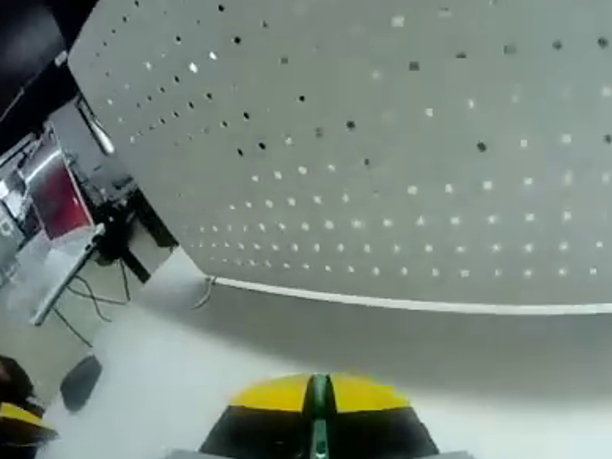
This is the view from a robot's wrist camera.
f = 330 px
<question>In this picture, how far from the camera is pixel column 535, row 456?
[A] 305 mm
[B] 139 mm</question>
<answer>B</answer>
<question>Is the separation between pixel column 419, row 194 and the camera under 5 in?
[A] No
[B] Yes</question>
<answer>A</answer>
